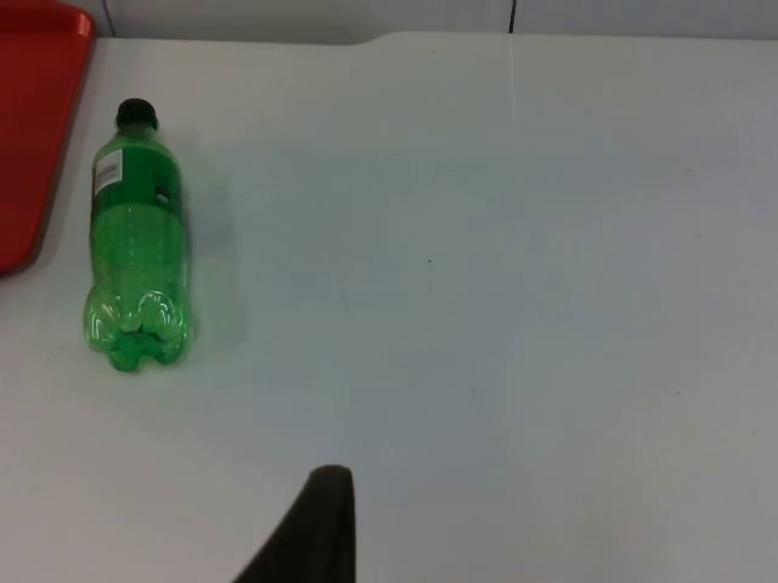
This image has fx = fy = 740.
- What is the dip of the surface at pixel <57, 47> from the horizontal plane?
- 2 degrees
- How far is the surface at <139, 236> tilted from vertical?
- 69 degrees
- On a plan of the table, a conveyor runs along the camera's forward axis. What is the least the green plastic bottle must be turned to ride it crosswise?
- 81 degrees
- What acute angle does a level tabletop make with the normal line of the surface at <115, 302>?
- 66 degrees
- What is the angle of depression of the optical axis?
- 49 degrees
